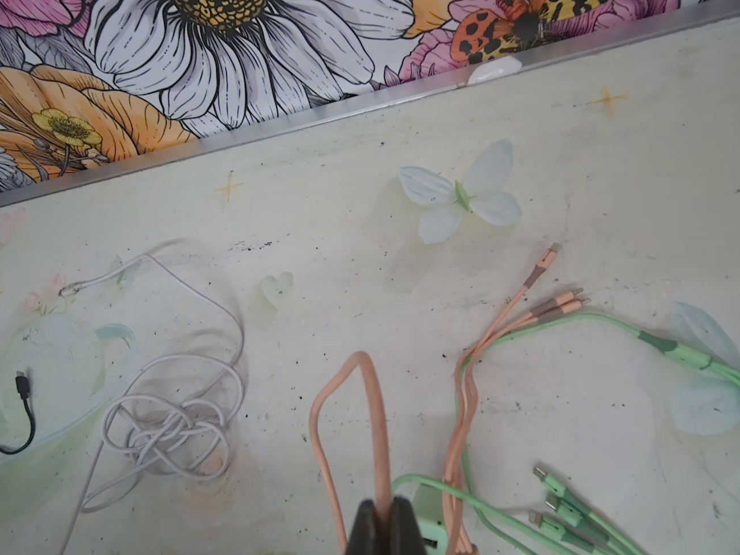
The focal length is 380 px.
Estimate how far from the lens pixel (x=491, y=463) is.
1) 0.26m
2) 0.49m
1) 0.26m

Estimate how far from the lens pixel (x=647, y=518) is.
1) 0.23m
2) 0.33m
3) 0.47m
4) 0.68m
1) 0.23m

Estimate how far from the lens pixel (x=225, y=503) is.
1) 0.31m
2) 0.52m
1) 0.31m

